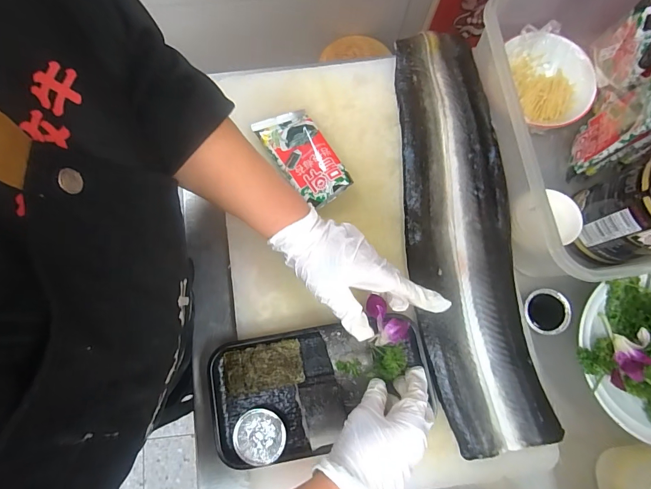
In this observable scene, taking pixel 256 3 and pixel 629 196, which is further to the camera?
pixel 256 3

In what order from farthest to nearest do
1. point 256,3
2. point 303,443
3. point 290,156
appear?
point 256,3 → point 290,156 → point 303,443

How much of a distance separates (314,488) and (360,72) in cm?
49.6

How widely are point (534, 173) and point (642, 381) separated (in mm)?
249

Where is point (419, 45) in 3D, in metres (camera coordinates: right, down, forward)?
(0.124, -0.265, 0.508)

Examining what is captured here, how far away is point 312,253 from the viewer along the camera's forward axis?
34.4cm

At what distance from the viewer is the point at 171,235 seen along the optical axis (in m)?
0.265

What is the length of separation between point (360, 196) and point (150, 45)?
285mm

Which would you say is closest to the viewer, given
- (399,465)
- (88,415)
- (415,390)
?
(88,415)

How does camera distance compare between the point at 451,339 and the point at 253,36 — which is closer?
the point at 451,339

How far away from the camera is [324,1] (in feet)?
3.570

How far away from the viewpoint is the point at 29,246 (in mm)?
167

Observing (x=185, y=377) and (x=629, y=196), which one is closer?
(x=629, y=196)

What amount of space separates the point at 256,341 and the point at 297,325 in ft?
0.172

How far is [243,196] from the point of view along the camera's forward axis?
327 millimetres

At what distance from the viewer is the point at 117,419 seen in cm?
20.5

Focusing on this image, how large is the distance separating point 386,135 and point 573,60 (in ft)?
0.854

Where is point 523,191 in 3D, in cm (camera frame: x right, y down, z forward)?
(23.9, -6.4, 46.5)

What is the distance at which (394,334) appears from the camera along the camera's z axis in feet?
1.317

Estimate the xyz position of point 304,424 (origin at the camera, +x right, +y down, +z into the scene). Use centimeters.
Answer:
(-2.3, 19.1, 39.2)

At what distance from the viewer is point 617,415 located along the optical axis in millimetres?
402

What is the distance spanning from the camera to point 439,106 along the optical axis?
1.643 feet

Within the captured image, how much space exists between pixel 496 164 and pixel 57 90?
1.455 feet
